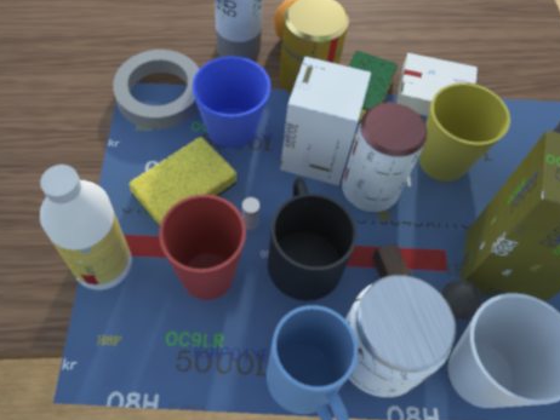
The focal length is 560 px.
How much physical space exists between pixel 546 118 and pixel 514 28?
0.522 ft

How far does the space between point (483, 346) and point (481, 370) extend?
116 millimetres

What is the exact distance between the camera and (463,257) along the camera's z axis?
62.8 centimetres

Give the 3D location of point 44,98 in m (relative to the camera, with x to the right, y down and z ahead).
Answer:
(-0.302, -0.142, 0.701)

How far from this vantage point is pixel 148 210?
2.023ft

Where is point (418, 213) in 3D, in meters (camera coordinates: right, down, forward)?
(0.157, 0.004, 0.655)

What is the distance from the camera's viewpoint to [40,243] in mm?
606

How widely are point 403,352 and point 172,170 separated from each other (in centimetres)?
31.8

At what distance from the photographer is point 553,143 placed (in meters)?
0.473

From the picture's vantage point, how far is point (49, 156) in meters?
0.660

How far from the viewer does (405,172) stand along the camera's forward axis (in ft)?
1.908

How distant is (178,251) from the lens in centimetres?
56.5

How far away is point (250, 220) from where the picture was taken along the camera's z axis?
0.611 m

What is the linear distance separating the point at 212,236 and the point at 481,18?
1.714ft

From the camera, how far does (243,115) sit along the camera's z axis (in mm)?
609

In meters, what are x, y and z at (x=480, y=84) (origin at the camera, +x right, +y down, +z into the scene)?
(0.263, -0.166, 0.756)

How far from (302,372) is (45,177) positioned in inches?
11.85
